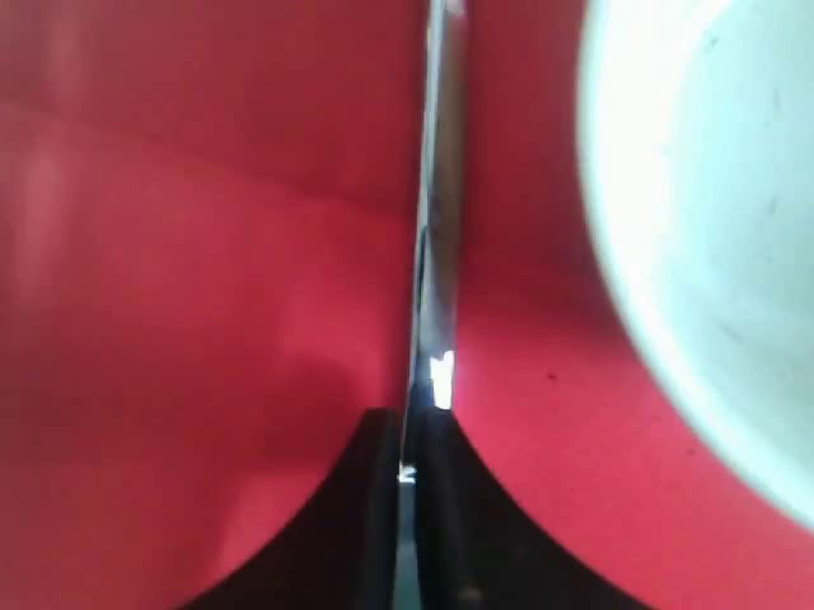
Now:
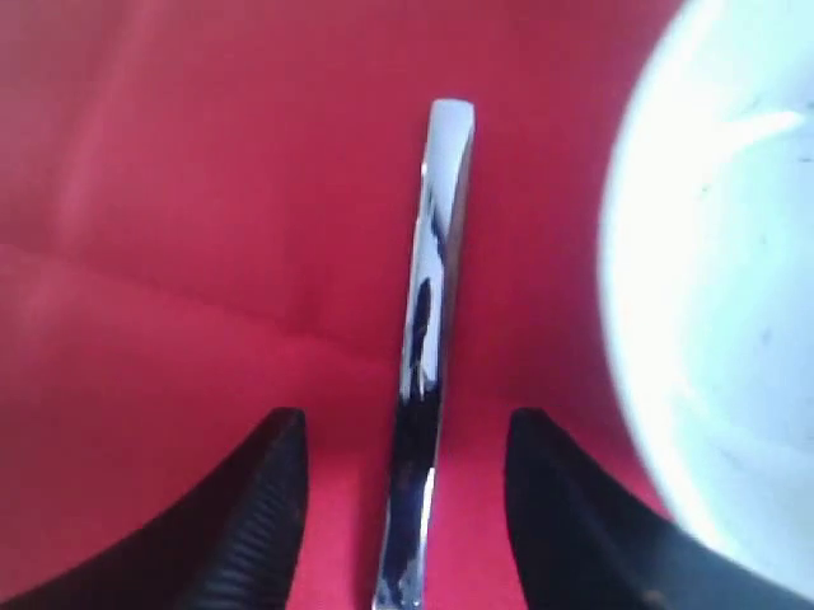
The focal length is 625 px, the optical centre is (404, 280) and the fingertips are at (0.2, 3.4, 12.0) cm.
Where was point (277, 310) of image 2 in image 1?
[291, 172]
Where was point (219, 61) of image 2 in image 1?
out of view
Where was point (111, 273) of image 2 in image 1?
[112, 132]
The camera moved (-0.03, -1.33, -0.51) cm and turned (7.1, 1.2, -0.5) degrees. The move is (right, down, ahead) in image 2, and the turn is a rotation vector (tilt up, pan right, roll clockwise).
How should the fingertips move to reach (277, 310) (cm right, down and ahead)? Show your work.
Match in image 1: (291, 172)
Lens distortion: small
Corrected for the turn = (291, 172) rotated by (-7.1, -1.2, 0.5) degrees = (280, 249)
Shift in y = 249 - 310 = -61 px
Pixels from centre = 249 - 280 = -31 px
Depth = (focal length * move down - pixels from centre * move ahead) / shift = (625 * (-1.33) - (-31) * (-0.51)) / (-61) = (-831.25 - 15.81) / (-61) = -847.06 / (-61) = 13.9 cm
Right of the camera = (x - centre x) * depth / focal length = (277 - 404) * 13.9 / 625 = -2.8 cm
Down from the camera = (y - centre y) * depth / focal length = (310 - 280) * 13.9 / 625 = 0.7 cm
Offset = (right, down, depth) - fingertips = (-2.8, 0.7, 13.9) - (0.2, 3.4, 12.0) = (-3.0, -2.7, 1.9) cm
Between the fingers? no
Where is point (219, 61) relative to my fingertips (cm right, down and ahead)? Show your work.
Match in image 1: out of view, so can't triangulate
Depth: about 14.0 cm
Right of the camera = (x - centre x) * depth / focal length = (219 - 404) * 14.0 / 625 = -4.1 cm
Down from the camera = (y - centre y) * depth / focal length = (61 - 280) * 14.0 / 625 = -4.9 cm
Offset = (right, down, depth) - fingertips = (-4.1, -4.9, 14.0) - (0.2, 3.4, 12.0) = (-4.3, -8.3, 2.0) cm
Between the fingers? no
